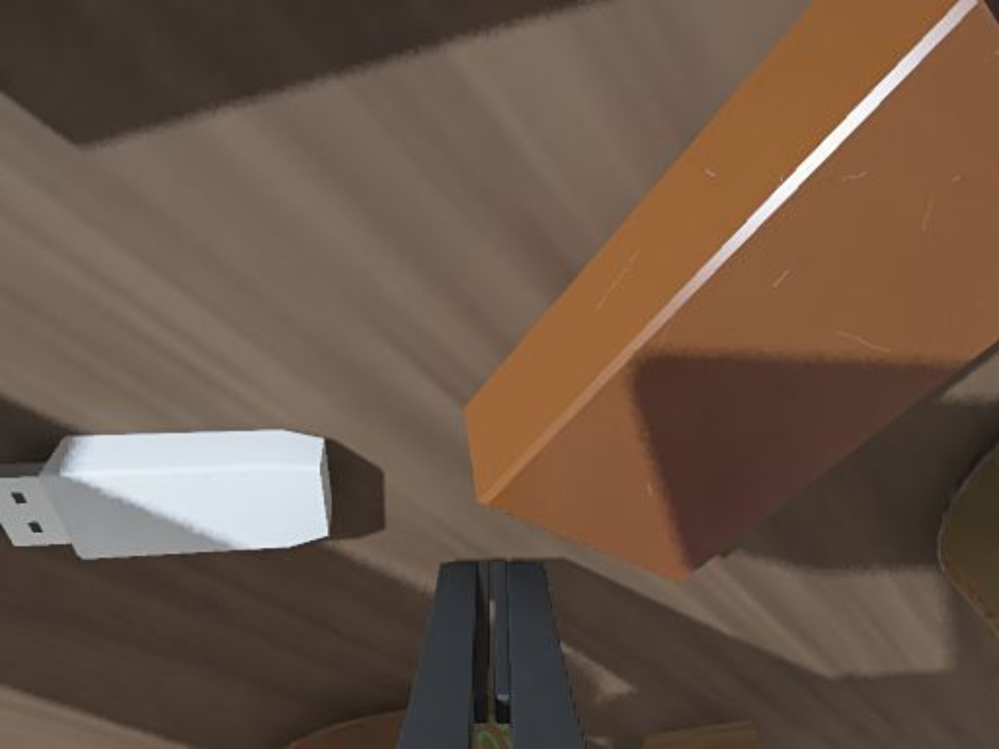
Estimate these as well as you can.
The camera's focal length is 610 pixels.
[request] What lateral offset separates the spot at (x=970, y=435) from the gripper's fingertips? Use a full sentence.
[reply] The lateral offset of the spot at (x=970, y=435) from the gripper fingertips is 9.0 cm right.
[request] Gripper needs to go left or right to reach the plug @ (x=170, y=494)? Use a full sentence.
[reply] To line up with the plug @ (x=170, y=494), the gripper must shift left.
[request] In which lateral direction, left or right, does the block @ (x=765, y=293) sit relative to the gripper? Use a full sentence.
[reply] To grasp the block @ (x=765, y=293), the jaws have to slide right.
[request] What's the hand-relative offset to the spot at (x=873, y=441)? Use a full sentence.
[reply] For the tool tip to get to the spot at (x=873, y=441), move it 7.0 cm right, 2.3 cm up and 0.7 cm forward.
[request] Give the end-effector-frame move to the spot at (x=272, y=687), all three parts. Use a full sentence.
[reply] Your fingertips get to the spot at (x=272, y=687) if you move the hand 4.8 cm left, 3.7 cm down and 0.6 cm forward.
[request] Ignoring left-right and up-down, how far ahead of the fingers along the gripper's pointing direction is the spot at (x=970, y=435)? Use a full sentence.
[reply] Depth-wise, along the approach, the spot at (x=970, y=435) lies in front of the fingers by 1.0 cm.
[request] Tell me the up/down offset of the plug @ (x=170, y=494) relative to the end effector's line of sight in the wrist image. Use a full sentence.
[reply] In the wrist view, the vertical jog that puts the tool tip in line with the plug @ (x=170, y=494) is 3.0 cm up.
